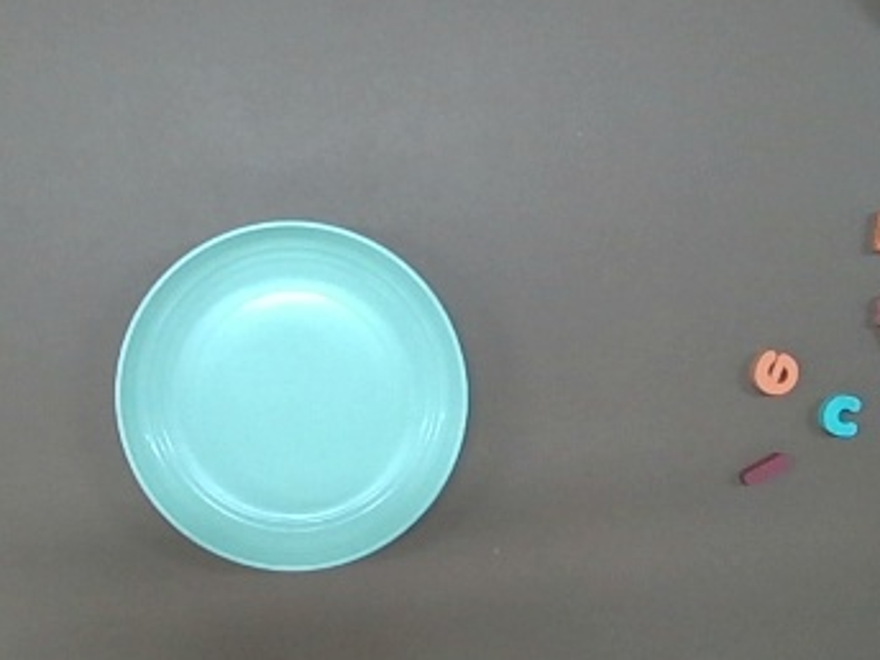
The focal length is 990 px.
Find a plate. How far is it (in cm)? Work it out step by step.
Pixel: (287, 374)
Edge pixels: (167, 272), (415, 520)
Apparent size = √((415 − 167)² + (520 − 272)²) = 351 px
True size ≈ 19.7 cm
Distance = focal length × true size ÷ apparent size = 990 × 19.7 ÷ 351 = 55.6 cm
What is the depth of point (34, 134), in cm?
56.7
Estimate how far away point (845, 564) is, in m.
0.594
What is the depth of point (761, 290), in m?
0.579
